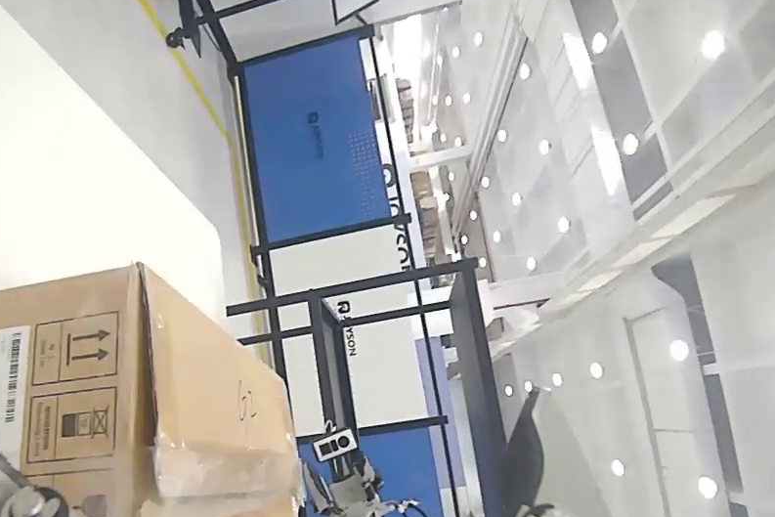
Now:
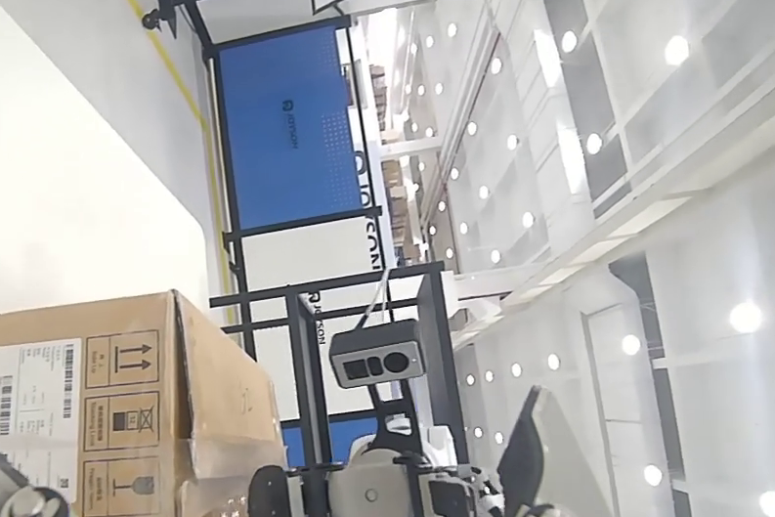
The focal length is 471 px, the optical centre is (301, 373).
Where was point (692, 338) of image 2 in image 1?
[745, 342]
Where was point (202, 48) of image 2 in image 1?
[227, 66]
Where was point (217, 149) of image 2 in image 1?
[243, 164]
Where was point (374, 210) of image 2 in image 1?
[403, 218]
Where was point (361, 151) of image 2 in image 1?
[389, 164]
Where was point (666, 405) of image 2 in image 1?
[719, 413]
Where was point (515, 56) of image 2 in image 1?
[544, 60]
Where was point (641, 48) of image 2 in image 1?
[675, 44]
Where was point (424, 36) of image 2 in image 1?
[450, 47]
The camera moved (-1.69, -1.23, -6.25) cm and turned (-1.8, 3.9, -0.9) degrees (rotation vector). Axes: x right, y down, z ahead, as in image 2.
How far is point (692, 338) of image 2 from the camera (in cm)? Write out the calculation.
Match in image 1: (745, 342)
Lens distortion: too large to triangulate
Depth ~ 423.1 cm
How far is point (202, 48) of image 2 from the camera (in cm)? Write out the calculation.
Match in image 1: (227, 66)
Lens distortion: too large to triangulate
Depth ~ 351.4 cm
